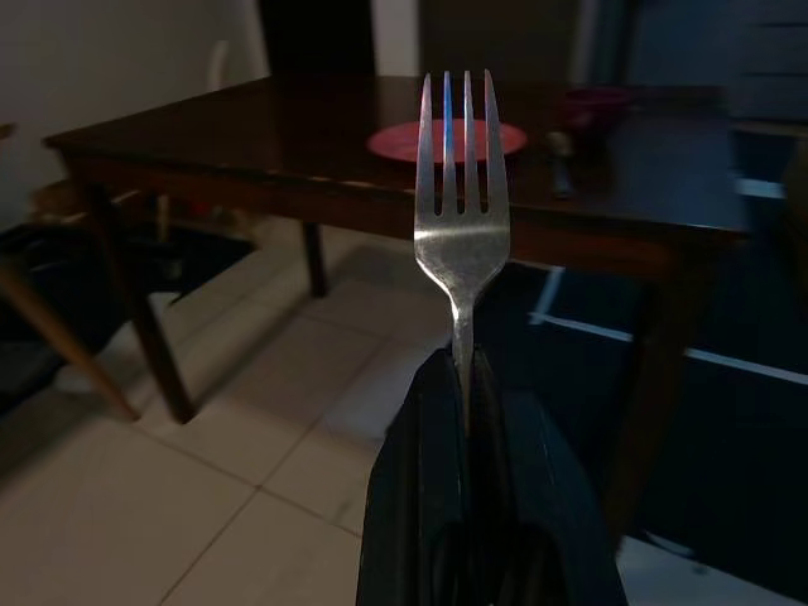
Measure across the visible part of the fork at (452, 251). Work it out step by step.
Real size ~ 2.1 cm
Opposite edges: (415, 251), (509, 251)
Apparent size = 509 - 415 = 94 px
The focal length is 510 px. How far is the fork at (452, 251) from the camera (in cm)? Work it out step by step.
Depth = focal length * real size / apparent size = 510 * 2.1 / 94 = 11.4 cm
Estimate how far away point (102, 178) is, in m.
0.828
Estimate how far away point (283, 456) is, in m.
1.032
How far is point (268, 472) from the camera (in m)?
1.001
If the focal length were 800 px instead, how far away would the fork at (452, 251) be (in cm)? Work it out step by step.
Depth = focal length * real size / apparent size = 800 * 2.1 / 94 = 17.9 cm
